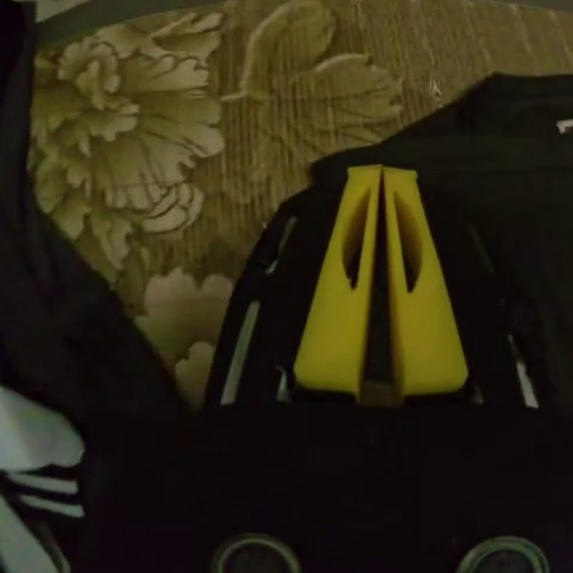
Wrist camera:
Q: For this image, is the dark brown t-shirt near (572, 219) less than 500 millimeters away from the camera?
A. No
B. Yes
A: B.
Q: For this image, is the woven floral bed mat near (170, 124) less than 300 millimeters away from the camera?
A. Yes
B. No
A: A.
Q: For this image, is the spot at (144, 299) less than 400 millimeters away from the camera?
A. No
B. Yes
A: B.
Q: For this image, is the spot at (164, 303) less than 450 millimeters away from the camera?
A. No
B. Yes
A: B.
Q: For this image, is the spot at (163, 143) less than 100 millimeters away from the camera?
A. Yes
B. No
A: B.
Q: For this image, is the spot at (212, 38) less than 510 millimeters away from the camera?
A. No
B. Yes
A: B.
